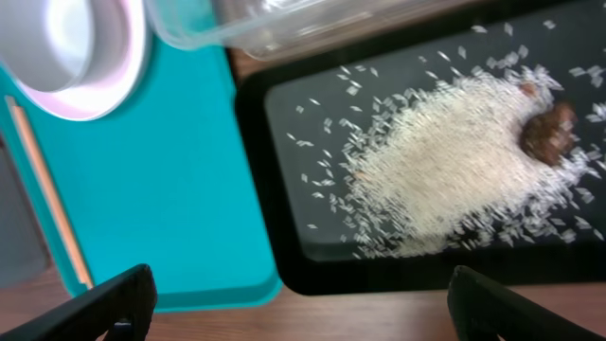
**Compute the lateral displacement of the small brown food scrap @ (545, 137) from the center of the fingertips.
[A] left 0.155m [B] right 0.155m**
[B]

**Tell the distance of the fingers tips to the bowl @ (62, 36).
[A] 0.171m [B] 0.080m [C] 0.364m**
[C]

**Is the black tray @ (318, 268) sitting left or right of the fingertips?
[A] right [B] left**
[A]

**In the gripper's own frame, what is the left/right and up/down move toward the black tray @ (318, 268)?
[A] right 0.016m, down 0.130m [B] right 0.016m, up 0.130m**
[A]

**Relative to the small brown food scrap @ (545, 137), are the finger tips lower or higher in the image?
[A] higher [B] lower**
[B]

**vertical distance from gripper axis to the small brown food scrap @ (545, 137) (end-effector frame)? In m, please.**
Up 0.009m

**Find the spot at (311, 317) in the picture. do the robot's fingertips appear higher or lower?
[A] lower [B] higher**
[B]

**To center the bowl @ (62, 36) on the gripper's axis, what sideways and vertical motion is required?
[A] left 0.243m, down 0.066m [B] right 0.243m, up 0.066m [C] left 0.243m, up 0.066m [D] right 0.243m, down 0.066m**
[C]

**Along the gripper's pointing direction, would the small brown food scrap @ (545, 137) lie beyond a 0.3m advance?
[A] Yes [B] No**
[B]

